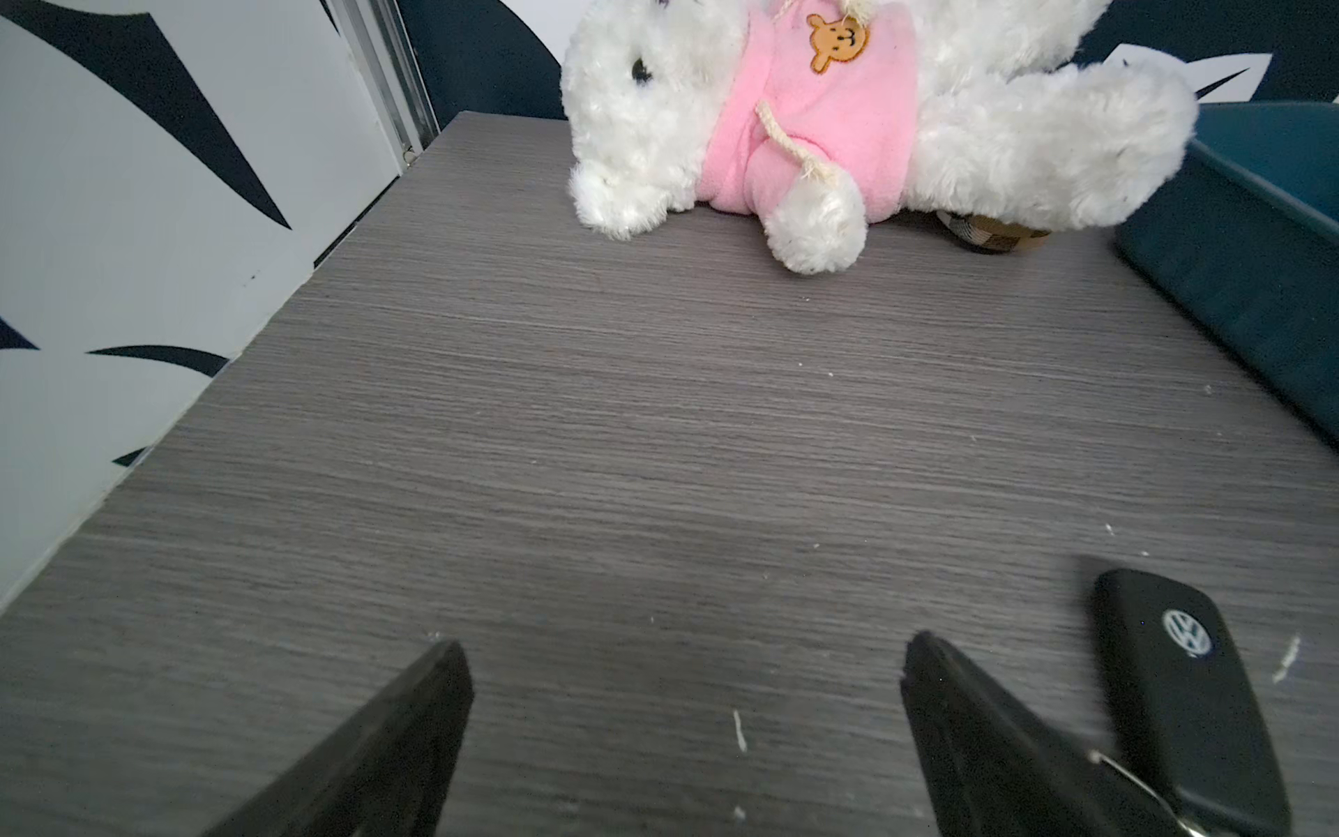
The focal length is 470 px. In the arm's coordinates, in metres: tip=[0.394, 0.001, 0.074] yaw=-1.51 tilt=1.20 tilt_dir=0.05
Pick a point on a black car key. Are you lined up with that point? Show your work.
Black car key: at (1188, 719)
Going straight down, the gripper lands at: (671, 725)
Offset right in the picture ≈ 0.152 m
Offset up in the picture ≈ 0.001 m
Picture right, in the arm's axes = (cos(yaw), sin(yaw)) = (cos(-1.51), sin(-1.51)) = (0.061, -0.998)
Picture up, in the arm's axes = (-sin(yaw), cos(yaw)) = (0.998, 0.061)
Move = offset right · picture right + offset up · picture up = 0.152 · (0.061, -0.998) + 0.001 · (0.998, 0.061) = (0.010, -0.152) m
Goal = tip + move = (0.394, 0.001) + (0.010, -0.152) = (0.404, -0.151) m
Length of the move = √(0.010² + (-0.152)²) = 0.152 m
Lined up (within 0.02 m)? 0.152 ≥ 0.02, so no
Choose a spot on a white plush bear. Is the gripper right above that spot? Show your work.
White plush bear: at (816, 114)
Going straight down, the gripper lands at: (671, 725)
Offset right in the picture ≈ 0.070 m
Offset up in the picture ≈ 0.237 m
Picture right, in the arm's axes = (cos(yaw), sin(yaw)) = (cos(-1.51), sin(-1.51)) = (0.061, -0.998)
Picture up, in the arm's axes = (-sin(yaw), cos(yaw)) = (0.998, 0.061)
Move = offset right · picture right + offset up · picture up = 0.070 · (0.061, -0.998) + 0.237 · (0.998, 0.061) = (0.241, -0.055) m
Goal = tip + move = (0.394, 0.001) + (0.241, -0.055) = (0.635, -0.054) m
Length of the move = √(0.241² + (-0.055)²) = 0.247 m
Lined up (within 0.02 m)? 0.247 ≥ 0.02, so no
